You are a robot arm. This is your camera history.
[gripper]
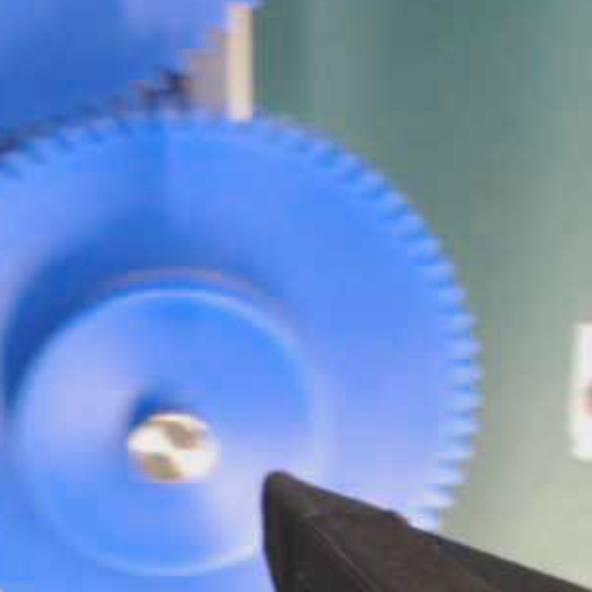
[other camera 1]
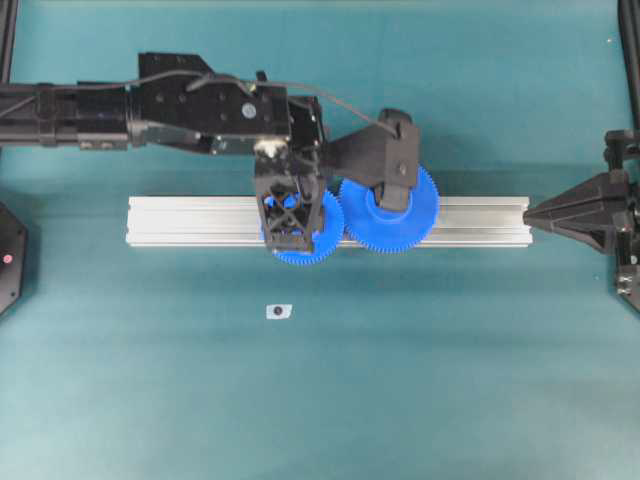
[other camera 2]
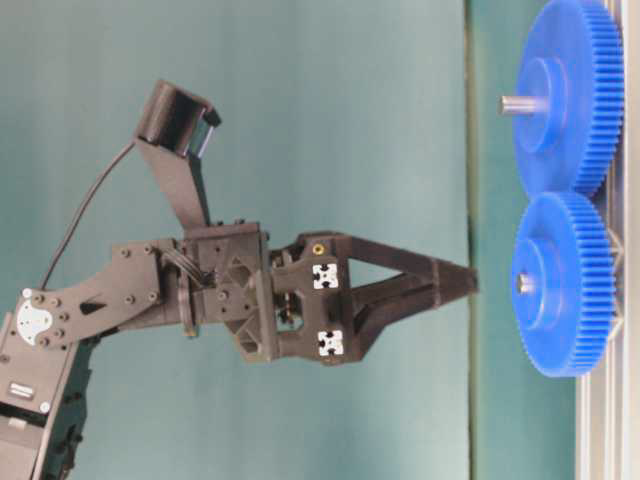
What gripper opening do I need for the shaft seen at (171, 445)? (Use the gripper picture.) 14 millimeters
